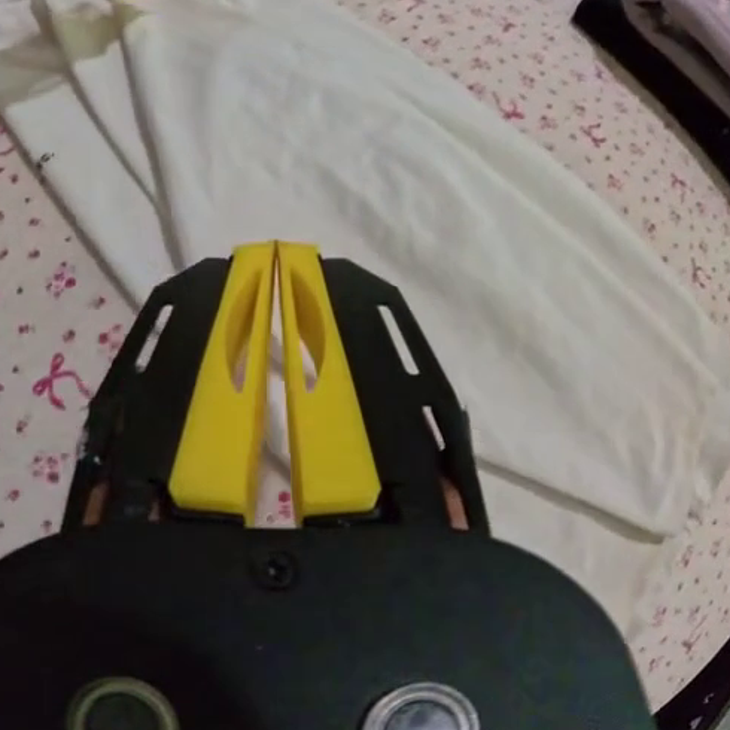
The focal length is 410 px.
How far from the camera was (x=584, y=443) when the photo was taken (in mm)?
264

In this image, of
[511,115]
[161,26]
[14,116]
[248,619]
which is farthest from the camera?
[511,115]

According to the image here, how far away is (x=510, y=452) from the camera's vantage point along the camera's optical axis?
0.245 metres

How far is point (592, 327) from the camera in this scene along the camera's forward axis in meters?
0.280

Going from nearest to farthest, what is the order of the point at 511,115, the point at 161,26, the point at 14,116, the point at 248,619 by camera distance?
the point at 248,619 → the point at 14,116 → the point at 161,26 → the point at 511,115

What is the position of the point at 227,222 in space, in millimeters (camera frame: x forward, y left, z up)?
(224, 80, 82)

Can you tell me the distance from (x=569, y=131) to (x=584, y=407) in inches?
10.14

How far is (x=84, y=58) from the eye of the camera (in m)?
0.218

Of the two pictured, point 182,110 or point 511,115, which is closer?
point 182,110

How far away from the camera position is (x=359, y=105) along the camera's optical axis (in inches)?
10.36

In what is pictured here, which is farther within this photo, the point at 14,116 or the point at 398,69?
the point at 398,69

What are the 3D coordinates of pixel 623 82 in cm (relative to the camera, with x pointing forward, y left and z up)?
(39.7, -34.8, 31.1)

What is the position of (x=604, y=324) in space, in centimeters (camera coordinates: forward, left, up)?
(28.5, -17.4, 2.0)

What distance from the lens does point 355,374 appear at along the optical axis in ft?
0.276

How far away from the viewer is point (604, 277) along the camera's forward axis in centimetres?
29.3

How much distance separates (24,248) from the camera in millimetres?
196

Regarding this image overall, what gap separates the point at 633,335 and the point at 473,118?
209 millimetres

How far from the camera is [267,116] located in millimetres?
245

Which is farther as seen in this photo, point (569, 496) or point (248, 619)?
point (569, 496)

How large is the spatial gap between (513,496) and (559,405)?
0.063 meters

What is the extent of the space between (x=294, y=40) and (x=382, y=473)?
352mm

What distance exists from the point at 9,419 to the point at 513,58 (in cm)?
52.6

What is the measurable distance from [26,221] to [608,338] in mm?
410
